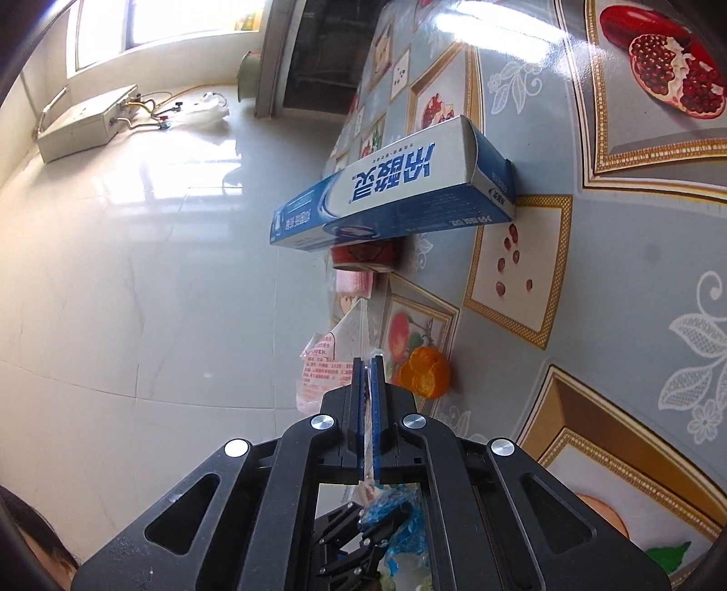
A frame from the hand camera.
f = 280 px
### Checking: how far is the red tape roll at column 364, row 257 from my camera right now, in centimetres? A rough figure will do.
about 23 centimetres

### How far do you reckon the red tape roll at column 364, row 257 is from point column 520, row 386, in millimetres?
about 158 millimetres

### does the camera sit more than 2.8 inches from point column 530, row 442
yes

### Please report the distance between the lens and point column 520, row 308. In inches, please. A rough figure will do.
about 5 inches

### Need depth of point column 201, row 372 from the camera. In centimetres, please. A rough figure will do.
about 45 centimetres

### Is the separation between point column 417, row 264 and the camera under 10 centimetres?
no

